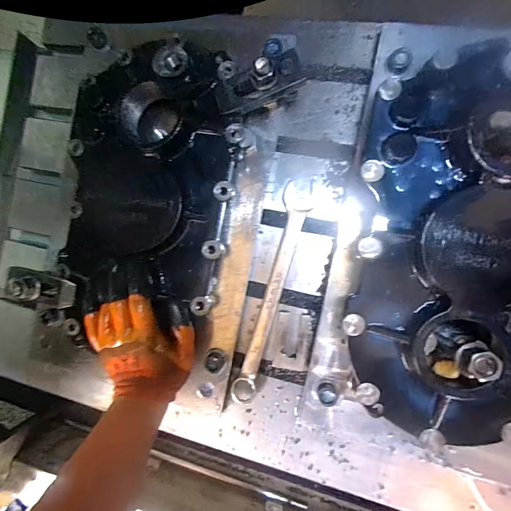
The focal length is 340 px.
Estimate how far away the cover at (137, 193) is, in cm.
41.4
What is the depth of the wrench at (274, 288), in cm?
45.4
